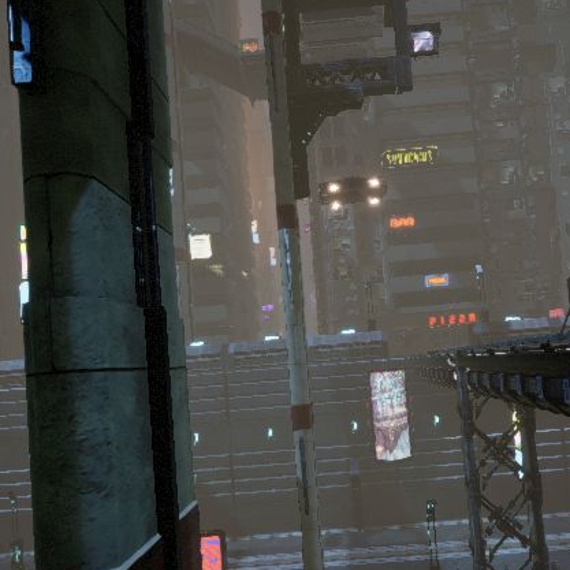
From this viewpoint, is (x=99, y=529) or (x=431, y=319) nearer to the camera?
(x=99, y=529)

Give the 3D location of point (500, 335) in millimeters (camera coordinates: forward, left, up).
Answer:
(30279, -15960, -3741)

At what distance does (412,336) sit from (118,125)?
41.4 metres

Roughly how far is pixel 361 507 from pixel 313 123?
80.9 ft

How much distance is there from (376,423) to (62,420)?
29.1 metres

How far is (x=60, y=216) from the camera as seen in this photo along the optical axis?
4.29m

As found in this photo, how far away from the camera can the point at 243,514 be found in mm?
30445

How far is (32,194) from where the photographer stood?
4370 millimetres

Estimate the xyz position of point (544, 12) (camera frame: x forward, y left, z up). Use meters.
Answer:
(46.95, -27.35, 28.02)

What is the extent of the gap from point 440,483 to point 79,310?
31.0 meters

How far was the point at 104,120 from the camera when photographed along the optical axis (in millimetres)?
4816

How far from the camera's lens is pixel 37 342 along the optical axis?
405 cm

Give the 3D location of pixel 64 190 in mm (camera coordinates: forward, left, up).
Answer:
(4329, 1914, 790)

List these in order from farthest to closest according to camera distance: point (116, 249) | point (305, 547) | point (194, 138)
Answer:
point (194, 138) > point (305, 547) > point (116, 249)

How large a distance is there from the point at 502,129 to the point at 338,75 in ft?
100

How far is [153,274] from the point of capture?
5141mm

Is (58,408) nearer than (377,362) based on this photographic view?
Yes

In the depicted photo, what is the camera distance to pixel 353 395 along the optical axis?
30639mm

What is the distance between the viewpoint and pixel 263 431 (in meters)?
31.3

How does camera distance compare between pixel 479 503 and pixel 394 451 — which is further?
pixel 394 451

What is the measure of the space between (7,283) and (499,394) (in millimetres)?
60773

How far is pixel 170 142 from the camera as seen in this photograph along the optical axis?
643 centimetres

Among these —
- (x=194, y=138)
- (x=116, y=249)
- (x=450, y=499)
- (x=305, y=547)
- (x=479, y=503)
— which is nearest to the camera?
(x=116, y=249)
